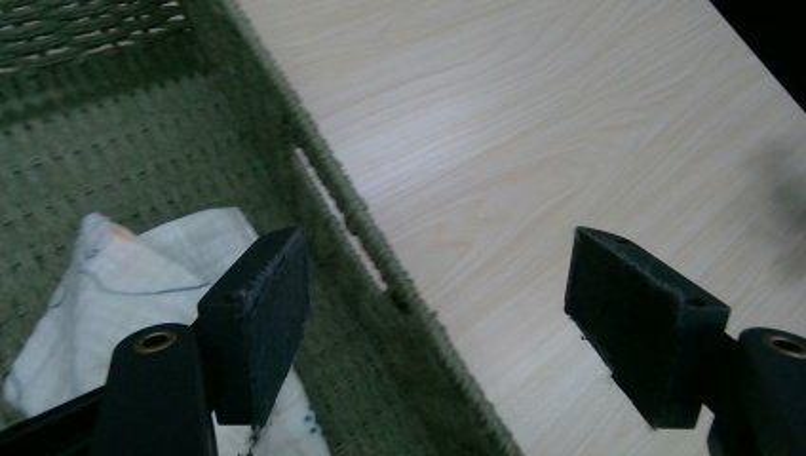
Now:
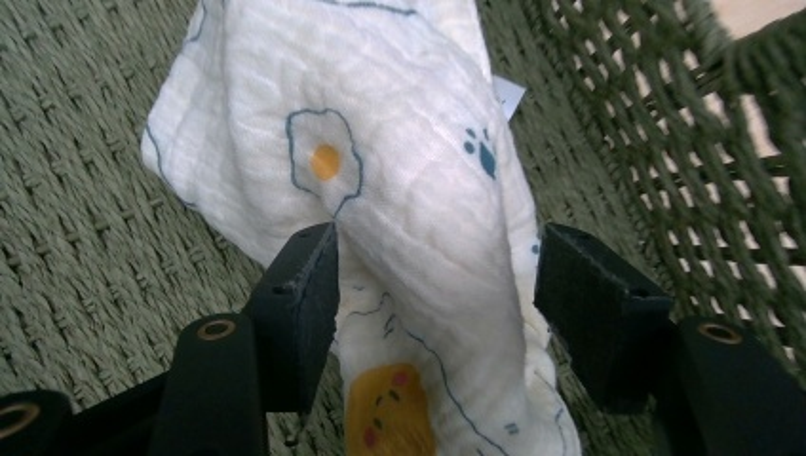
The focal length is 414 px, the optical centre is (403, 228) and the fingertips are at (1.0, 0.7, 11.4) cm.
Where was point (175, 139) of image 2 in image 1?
[34, 380]
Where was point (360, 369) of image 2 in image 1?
out of view
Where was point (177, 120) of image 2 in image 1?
[37, 365]
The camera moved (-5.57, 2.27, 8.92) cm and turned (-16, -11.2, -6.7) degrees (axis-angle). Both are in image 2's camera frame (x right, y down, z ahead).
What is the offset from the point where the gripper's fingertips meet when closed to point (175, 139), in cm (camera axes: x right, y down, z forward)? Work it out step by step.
In image 1: (34, 380)
Lens distortion: small
Without the rotation = (34, 380) rotated by (16, 11.2, 6.7) degrees = (164, 215)
Parallax in y = 215 - 139 = 76 px
Pixels from centre = 215 - 228 = -13 px
Depth = (focal length × move down - pixels from centre × move ahead) / parallax = (414 × 2.27 - (-13) × 8.92) / 76 = (939.78 - (-115.96)) / 76 = 1055.74 / 76 = 13.9 cm
Right of the camera = (x - centre x) × depth / focal length = (175 - 403) × 13.9 / 414 = -7.7 cm
Down from the camera = (y - centre y) × depth / focal length = (139 - 228) × 13.9 / 414 = -3.0 cm
From the fingertips = (right, down, depth) - fingertips = (-7.7, -3.0, 13.9) - (1.0, 0.7, 11.4) = (-8.7, -3.7, 2.5) cm
Between the fingers? no
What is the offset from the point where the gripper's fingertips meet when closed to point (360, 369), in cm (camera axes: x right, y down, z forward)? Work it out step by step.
In image 1: out of view, so can't triangulate
Depth by eye ≈ 10.6 cm
Right of the camera = (x - centre x) × depth / focal length = (360 - 403) × 10.6 / 414 = -1.1 cm
Down from the camera = (y - centre y) × depth / focal length = (369 - 228) × 10.6 / 414 = 3.6 cm
From the fingertips = (right, down, depth) - fingertips = (-1.1, 3.6, 10.6) - (1.0, 0.7, 11.4) = (-2.1, 2.9, -0.8) cm
Between the fingers? no
